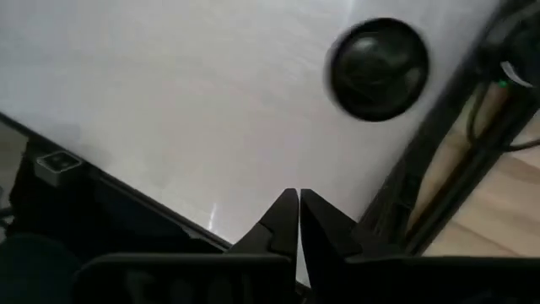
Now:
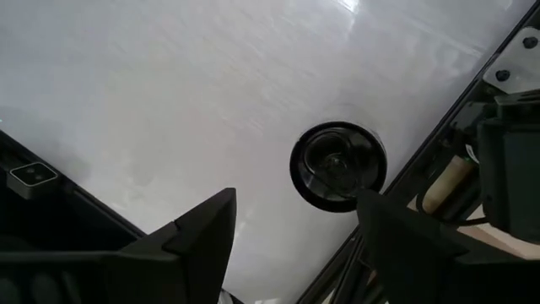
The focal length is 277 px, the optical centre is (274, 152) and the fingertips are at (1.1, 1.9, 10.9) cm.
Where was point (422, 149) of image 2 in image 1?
[453, 80]
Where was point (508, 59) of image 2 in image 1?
out of view
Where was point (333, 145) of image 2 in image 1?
[369, 56]
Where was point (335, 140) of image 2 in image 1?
[371, 49]
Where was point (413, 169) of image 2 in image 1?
[447, 101]
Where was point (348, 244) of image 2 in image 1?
[383, 191]
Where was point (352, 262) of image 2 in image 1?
[389, 204]
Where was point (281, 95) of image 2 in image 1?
[300, 47]
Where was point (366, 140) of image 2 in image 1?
[405, 44]
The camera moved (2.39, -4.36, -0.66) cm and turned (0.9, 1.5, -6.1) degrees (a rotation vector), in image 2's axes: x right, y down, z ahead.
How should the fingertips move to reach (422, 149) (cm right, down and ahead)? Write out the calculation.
Match in image 1: (453, 80)
Lens distortion: small
Without the rotation = (453, 80) rotated by (-0.9, -1.5, 6.1) degrees = (449, 104)
Shift in y = 104 − 149 = -45 px
Pixels from centre = 104 − 152 = -48 px
Depth = (focal length × move down − pixels from centre × move ahead) / shift = (277 × (-4.36) − (-48) × (-0.66)) / (-45) = (-1207.72 − 31.68) / (-45) = -1239.4 / (-45) = 27.5 cm
Right of the camera ≈ 14.8 cm
Down from the camera ≈ -0.3 cm
From the fingertips = (right, down, depth) − fingertips = (14.8, -0.3, 27.5) − (1.1, 1.9, 10.9) = (13.7, -2.2, 16.6) cm
Between the fingers? no
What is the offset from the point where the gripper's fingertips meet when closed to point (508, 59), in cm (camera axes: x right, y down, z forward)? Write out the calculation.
Match in image 1: out of view, so can't triangulate
Estimated depth ≈ 23.6 cm
Right of the camera ≈ 20.3 cm
Down from the camera ≈ -8.1 cm
From the fingertips = (right, down, depth) − fingertips = (20.3, -8.1, 23.6) − (1.1, 1.9, 10.9) = (19.2, -10.0, 12.7) cm
Between the fingers? no
